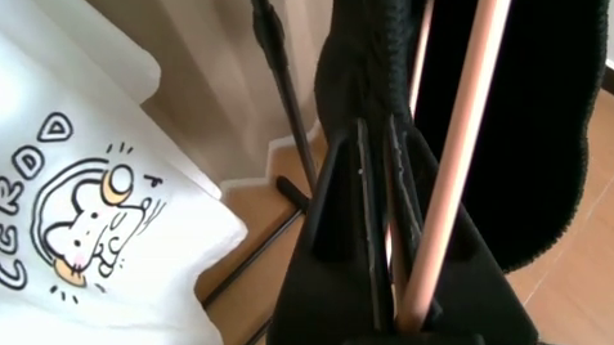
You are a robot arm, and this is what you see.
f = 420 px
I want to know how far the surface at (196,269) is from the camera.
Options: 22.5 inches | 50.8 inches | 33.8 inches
33.8 inches
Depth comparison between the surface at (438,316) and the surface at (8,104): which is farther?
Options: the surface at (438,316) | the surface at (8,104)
the surface at (8,104)
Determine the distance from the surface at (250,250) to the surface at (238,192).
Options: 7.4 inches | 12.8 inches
7.4 inches
